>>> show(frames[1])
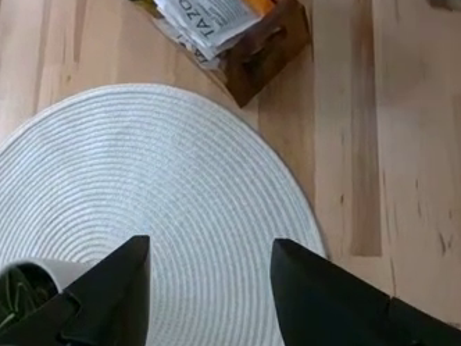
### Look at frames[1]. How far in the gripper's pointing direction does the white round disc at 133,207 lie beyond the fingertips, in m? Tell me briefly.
About 0.257 m, forward only.

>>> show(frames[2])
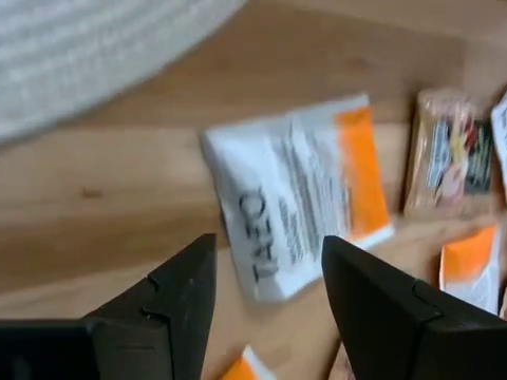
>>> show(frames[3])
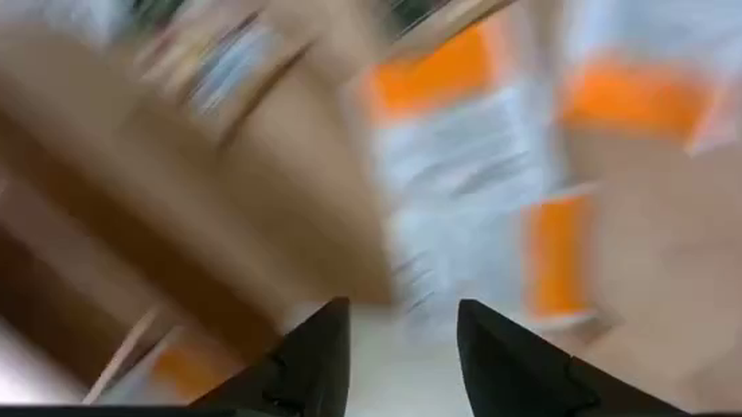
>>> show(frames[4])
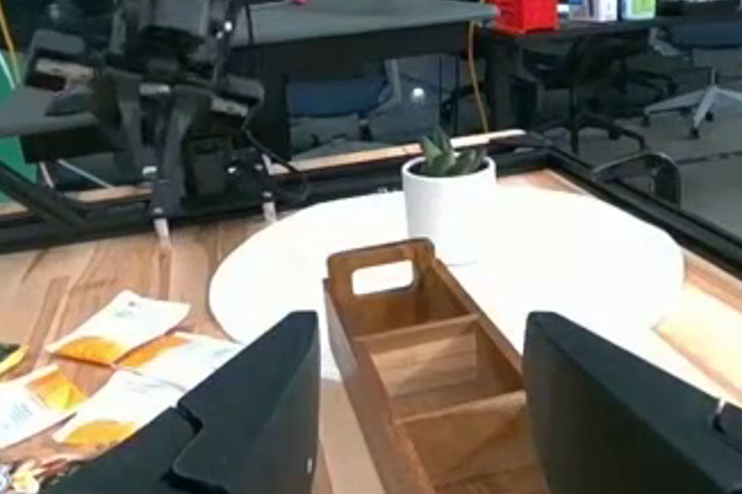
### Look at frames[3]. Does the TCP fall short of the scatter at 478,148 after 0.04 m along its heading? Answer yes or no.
yes

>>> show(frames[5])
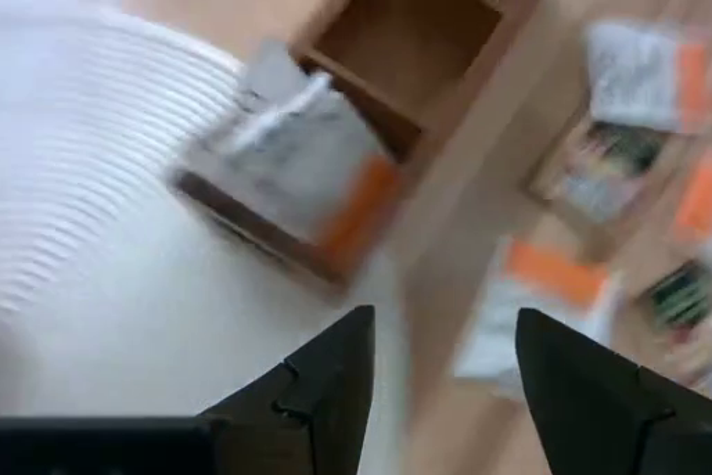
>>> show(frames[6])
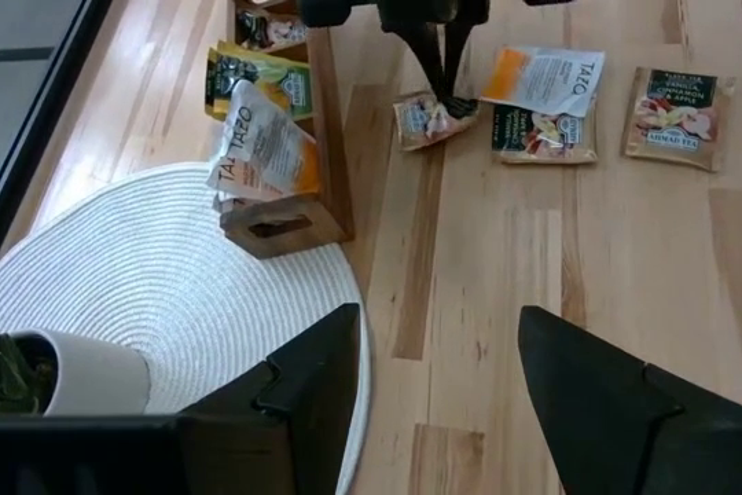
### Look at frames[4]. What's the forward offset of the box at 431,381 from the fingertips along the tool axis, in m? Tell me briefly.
Roughly 0.254 m.

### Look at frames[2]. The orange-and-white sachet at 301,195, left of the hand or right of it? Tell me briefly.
The answer is right.

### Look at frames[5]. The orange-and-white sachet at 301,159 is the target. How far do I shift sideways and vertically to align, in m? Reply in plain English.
0.054 m to the left and 0.030 m up in the gripper's own frame.

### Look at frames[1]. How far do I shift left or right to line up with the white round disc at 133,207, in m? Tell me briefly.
Should be 0.048 m to the left.

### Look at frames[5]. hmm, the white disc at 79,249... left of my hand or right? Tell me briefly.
Left, no doubt.

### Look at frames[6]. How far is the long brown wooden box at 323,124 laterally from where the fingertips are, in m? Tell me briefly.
About 0.072 m to the left, I think.

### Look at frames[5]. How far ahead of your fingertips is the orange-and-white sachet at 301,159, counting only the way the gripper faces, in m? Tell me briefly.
0.080 m.

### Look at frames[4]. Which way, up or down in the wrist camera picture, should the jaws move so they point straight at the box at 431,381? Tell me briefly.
Head down to aim at the box at 431,381.

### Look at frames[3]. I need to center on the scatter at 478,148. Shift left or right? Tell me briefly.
For the scatter at 478,148, it's right.

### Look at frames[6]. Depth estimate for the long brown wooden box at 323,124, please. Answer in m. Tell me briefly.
I'd estimate 0.326 m.

